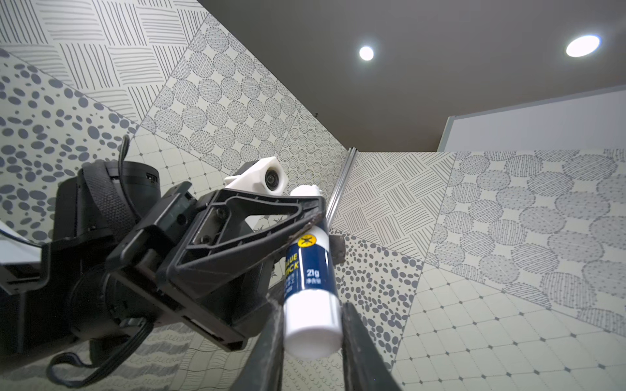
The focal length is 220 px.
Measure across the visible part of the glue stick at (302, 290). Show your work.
Real size ≈ 2.2 cm
Edges: (284, 292), (336, 288)
Apparent size = √((336 − 284)² + (292 − 288)²) = 52 px
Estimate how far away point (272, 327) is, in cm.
7.9
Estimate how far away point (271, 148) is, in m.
0.735
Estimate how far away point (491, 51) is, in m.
1.455
